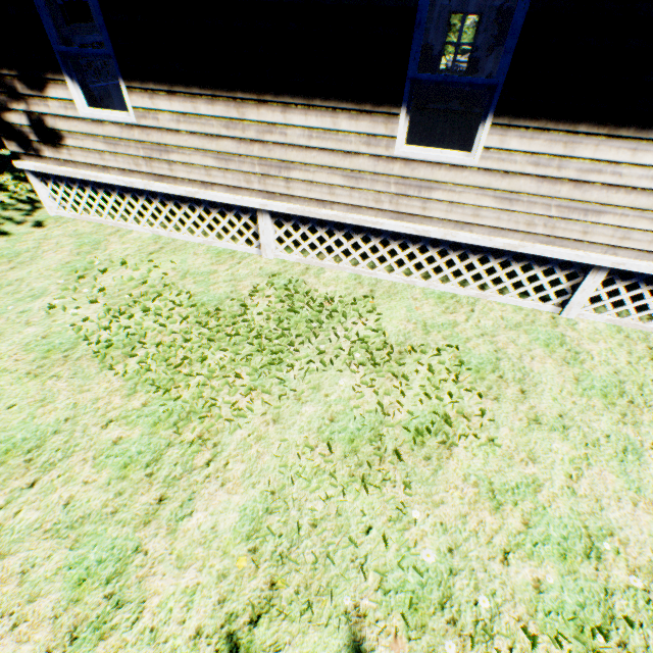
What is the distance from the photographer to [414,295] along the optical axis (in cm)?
533

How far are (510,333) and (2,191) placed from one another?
1127 cm

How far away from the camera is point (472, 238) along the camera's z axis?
180 inches

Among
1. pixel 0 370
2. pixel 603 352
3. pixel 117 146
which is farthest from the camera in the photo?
pixel 117 146

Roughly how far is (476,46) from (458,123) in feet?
9.49

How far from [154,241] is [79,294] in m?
1.77

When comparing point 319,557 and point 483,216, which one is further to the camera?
point 483,216

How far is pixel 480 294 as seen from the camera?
5.29 m

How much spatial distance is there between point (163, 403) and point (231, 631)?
2.21 metres

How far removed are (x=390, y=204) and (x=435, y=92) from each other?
394 inches

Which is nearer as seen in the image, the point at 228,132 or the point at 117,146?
the point at 228,132

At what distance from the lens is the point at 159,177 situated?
5.53 m

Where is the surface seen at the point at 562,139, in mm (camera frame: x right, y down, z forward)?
(2656, -2106, 3672)

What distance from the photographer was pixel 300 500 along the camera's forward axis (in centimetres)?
300

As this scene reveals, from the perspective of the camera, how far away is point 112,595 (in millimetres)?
2471

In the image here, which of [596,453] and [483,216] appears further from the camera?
[483,216]

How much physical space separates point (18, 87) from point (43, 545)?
6669mm

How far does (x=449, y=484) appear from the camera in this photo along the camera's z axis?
3.15m

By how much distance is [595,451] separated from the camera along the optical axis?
3.45 meters

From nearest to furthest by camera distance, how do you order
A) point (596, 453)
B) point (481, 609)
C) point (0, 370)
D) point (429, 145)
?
point (481, 609), point (596, 453), point (0, 370), point (429, 145)

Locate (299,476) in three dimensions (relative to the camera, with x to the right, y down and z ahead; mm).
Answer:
(-261, 1455, 3156)

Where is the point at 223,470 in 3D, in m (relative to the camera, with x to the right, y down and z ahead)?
(-1.00, 1.40, 3.17)

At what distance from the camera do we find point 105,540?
2.72m
